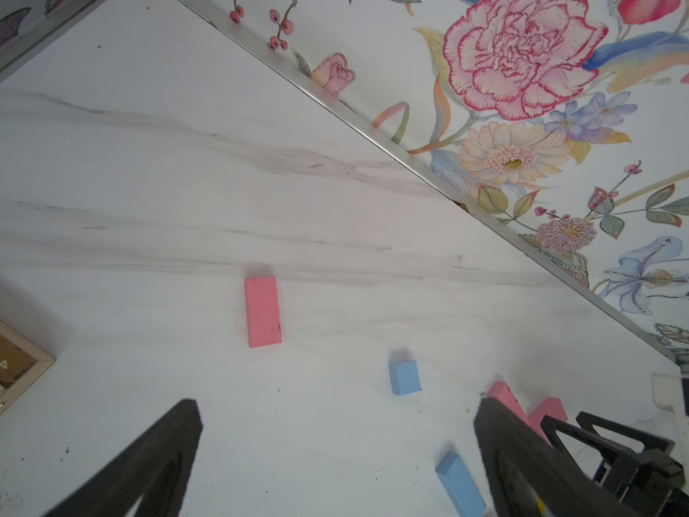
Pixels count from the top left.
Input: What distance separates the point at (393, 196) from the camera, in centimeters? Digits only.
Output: 39.5
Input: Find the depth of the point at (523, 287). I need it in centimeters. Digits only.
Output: 46.5
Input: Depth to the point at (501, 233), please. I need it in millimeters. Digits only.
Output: 490
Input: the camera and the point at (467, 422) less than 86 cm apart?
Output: Yes.
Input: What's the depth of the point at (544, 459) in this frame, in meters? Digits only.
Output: 0.070
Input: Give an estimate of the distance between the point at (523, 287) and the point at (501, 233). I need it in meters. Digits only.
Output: 0.089
